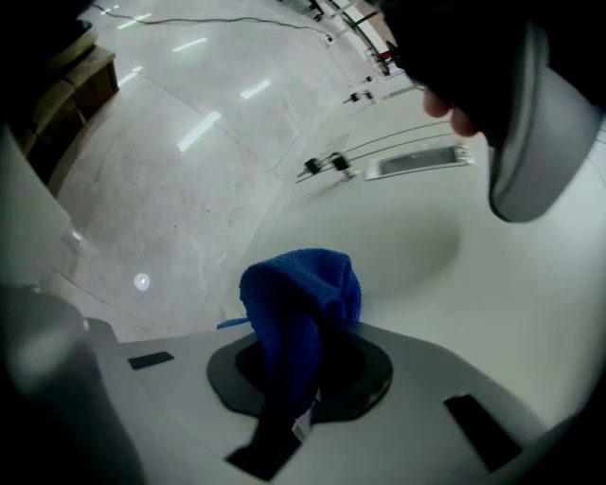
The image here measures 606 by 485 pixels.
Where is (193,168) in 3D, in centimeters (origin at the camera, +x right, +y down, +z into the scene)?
(-21.7, -14.4, 22.3)

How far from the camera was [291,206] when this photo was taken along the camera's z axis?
0.787 feet

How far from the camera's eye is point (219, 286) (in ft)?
0.838

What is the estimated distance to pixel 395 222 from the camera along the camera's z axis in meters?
0.103

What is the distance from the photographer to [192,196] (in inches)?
8.97

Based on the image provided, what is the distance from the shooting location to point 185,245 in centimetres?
22.3

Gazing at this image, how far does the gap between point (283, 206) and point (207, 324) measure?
285 millimetres

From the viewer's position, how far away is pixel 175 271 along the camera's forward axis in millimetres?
211

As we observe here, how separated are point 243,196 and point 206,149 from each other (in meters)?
0.130

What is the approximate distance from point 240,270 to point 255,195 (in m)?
0.163

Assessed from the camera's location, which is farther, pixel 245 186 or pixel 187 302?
pixel 245 186

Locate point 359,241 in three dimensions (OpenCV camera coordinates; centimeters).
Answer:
(4.8, 0.0, 11.8)

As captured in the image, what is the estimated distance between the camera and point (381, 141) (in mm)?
163

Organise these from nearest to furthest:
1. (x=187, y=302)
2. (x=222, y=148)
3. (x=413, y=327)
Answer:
(x=413, y=327), (x=187, y=302), (x=222, y=148)

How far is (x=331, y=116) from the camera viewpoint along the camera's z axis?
1.295 ft

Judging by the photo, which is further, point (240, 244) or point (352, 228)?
point (240, 244)

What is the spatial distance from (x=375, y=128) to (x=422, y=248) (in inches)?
8.96

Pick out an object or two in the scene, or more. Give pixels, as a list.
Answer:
- blue cloth (304, 298)
- white locker door (455, 313)
